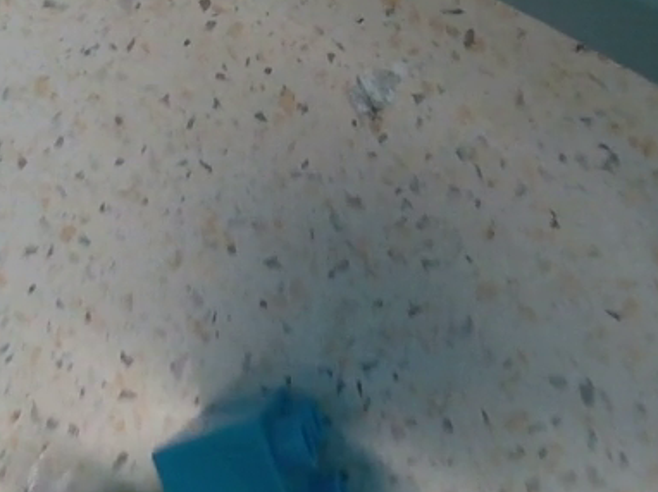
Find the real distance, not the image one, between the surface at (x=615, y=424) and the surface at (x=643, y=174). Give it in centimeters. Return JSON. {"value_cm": 4.9}
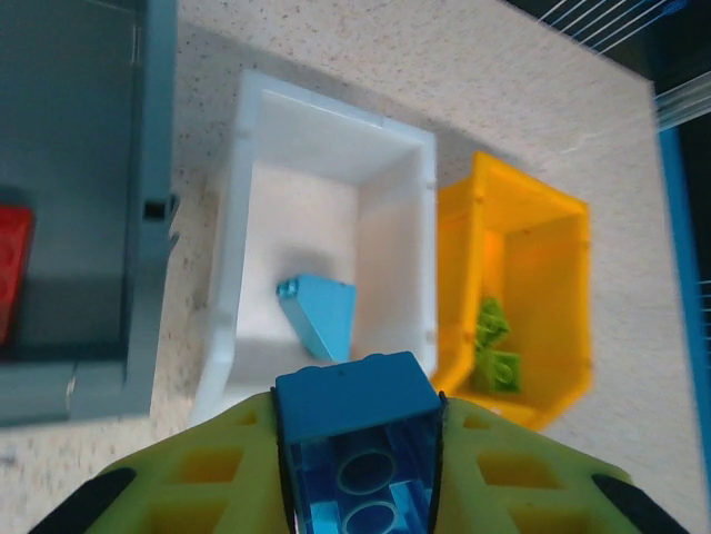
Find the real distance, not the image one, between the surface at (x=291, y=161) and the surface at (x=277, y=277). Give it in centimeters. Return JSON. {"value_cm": 7.7}
